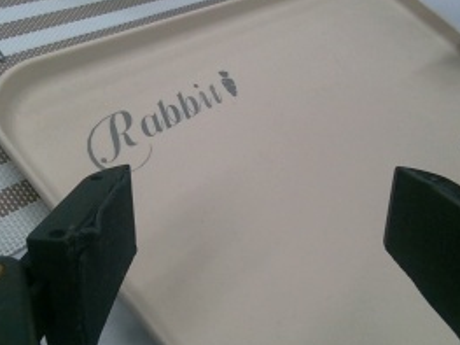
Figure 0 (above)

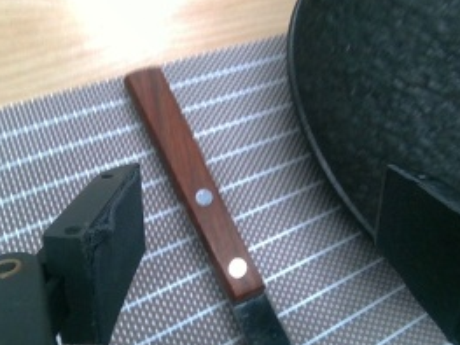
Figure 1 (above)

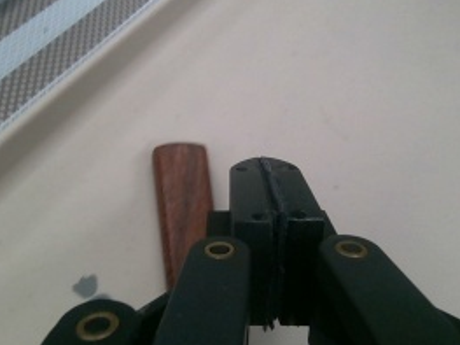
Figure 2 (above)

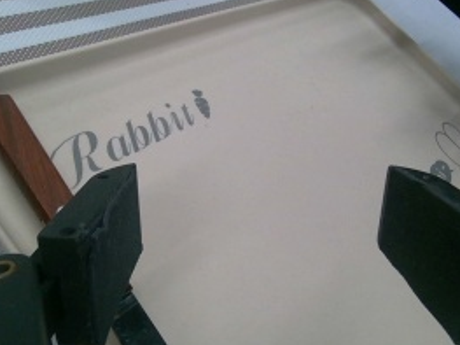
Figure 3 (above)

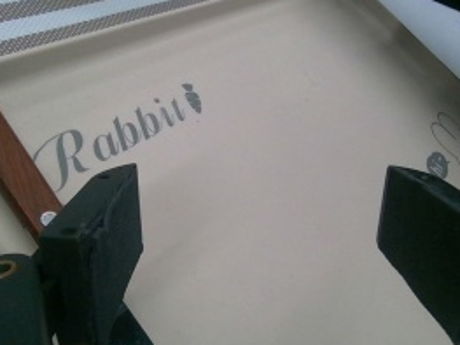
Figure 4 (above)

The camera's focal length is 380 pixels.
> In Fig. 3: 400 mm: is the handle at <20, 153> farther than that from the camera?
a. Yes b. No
b.
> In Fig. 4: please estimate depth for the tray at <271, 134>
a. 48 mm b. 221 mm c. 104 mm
b.
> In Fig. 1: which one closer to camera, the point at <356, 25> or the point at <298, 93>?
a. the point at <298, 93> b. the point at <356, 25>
a.
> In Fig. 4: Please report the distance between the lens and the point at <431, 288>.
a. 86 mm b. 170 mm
a.
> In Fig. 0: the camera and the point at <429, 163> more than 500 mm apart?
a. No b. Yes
a.
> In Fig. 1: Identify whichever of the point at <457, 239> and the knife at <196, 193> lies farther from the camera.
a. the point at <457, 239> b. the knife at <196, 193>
b.
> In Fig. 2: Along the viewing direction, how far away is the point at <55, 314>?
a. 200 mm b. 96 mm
b.
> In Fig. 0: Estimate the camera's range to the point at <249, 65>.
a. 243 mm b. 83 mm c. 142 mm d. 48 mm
a.
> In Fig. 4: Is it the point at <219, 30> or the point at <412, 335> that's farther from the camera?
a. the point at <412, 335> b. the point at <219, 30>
b.
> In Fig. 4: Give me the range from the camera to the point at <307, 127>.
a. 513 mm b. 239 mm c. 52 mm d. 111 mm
b.
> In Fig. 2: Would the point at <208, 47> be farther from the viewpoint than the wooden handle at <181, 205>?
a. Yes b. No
a.
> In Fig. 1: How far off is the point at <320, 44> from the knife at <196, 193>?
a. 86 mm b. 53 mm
a.
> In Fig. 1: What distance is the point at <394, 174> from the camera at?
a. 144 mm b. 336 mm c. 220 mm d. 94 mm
d.
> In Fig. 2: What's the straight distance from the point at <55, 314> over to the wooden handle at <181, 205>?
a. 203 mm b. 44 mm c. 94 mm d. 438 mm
b.
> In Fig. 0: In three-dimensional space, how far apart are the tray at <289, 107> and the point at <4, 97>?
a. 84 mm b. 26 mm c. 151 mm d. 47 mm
c.
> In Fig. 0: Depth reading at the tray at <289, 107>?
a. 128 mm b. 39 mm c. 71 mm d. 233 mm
d.
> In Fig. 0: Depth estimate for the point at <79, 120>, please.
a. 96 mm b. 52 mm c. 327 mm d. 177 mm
d.
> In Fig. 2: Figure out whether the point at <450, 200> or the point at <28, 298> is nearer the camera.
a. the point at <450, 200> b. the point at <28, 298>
b.
